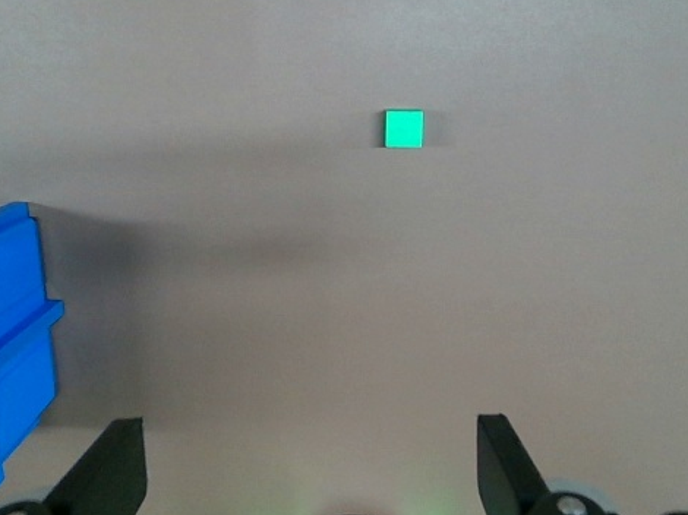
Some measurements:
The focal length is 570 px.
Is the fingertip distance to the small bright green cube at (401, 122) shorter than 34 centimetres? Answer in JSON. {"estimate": false}
